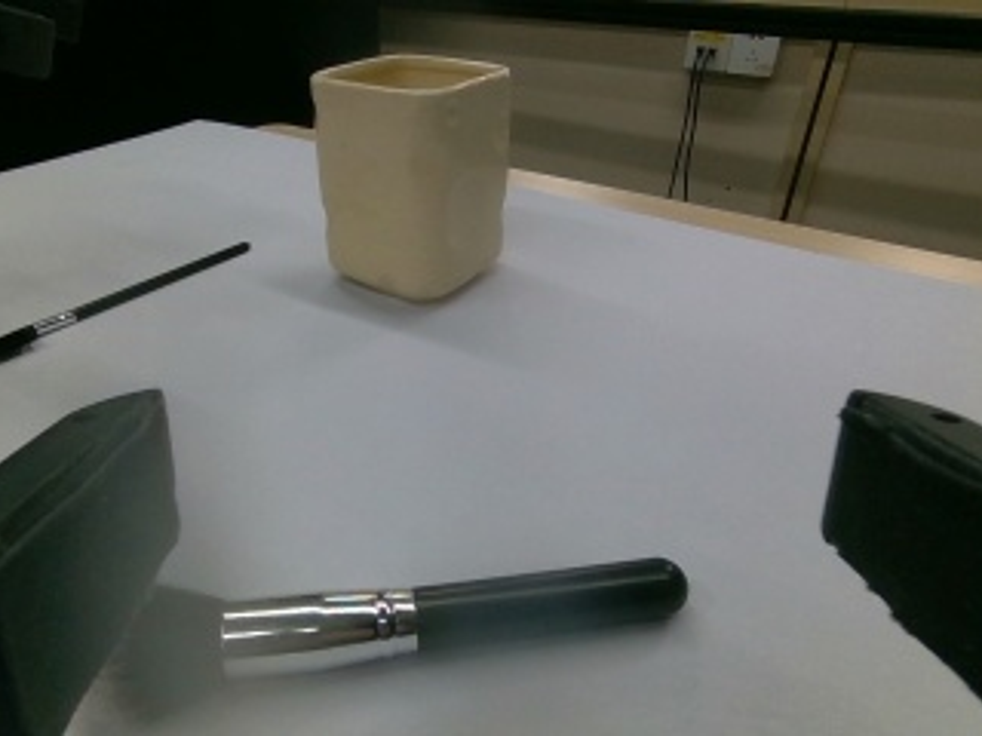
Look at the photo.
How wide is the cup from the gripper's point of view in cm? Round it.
It's about 10 centimetres across.

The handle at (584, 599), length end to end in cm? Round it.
8 centimetres, roughly.

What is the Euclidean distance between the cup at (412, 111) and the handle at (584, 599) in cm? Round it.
21 centimetres

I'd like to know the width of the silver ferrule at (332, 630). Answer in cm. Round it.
That'd be about 2 centimetres.

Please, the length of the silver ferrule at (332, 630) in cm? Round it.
About 5 centimetres.

